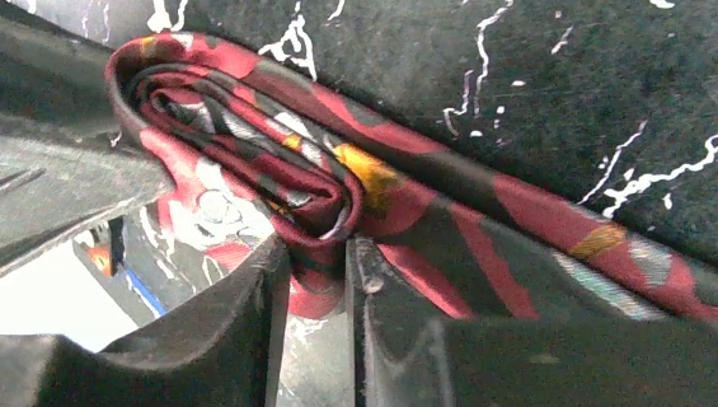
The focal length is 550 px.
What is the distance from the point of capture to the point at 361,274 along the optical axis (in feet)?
0.358

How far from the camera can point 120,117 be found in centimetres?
15.1

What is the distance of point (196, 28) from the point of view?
174 mm

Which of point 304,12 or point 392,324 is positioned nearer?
point 392,324

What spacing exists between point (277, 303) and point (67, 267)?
378mm

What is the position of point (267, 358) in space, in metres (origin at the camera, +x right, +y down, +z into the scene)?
(-0.018, 0.030, 0.109)

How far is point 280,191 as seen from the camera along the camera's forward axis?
139 millimetres

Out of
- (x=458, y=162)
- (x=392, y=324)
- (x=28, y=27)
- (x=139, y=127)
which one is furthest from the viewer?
(x=28, y=27)

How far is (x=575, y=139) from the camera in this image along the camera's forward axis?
4.44 inches

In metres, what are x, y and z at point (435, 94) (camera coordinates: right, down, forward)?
(0.018, -0.026, 0.129)

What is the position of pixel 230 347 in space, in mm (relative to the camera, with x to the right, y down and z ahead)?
(-17, 19, 75)

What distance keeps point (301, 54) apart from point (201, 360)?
10.6 centimetres

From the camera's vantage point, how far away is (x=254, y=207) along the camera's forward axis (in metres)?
0.137

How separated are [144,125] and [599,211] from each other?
11.6 cm

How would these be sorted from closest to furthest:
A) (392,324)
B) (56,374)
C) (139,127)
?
(56,374)
(392,324)
(139,127)

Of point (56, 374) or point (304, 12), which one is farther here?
point (304, 12)

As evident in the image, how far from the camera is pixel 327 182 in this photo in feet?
0.460

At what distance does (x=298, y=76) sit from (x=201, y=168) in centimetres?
3.6

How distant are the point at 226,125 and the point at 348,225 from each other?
48 millimetres

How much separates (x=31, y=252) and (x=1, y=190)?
2.6cm

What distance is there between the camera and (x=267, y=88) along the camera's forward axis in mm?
155

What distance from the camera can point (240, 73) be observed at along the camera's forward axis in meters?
0.157
